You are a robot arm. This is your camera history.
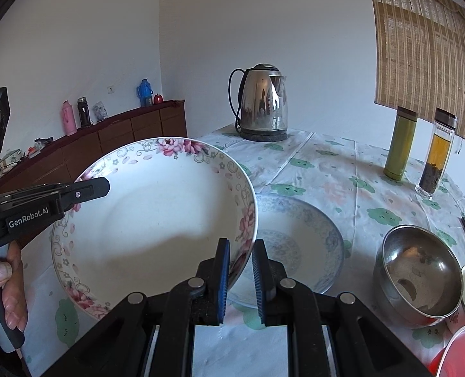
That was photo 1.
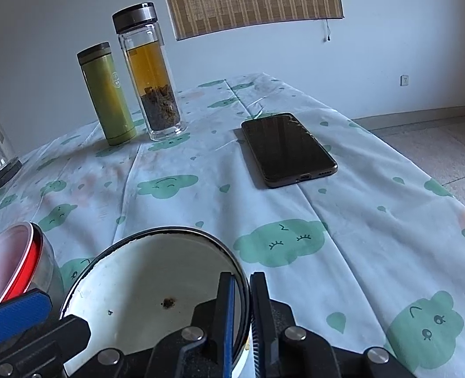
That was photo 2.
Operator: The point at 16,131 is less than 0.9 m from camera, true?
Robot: No.
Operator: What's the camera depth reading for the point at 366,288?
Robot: 0.15 m.
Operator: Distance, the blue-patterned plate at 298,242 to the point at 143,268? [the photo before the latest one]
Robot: 0.18 m.
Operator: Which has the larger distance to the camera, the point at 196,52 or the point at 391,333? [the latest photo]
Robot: The point at 196,52.
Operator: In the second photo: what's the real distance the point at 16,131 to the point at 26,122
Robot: 0.13 m.
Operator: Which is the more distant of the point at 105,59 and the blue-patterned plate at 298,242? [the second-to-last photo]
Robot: The point at 105,59.
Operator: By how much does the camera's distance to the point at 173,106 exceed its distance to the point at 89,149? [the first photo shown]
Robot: 0.73 m.
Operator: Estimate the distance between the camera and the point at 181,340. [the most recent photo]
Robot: 0.07 m.
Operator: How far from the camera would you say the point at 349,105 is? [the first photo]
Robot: 1.38 m.
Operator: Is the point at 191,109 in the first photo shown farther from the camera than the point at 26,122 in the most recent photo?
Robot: Yes.
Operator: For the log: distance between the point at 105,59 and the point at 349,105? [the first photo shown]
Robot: 2.59 m.
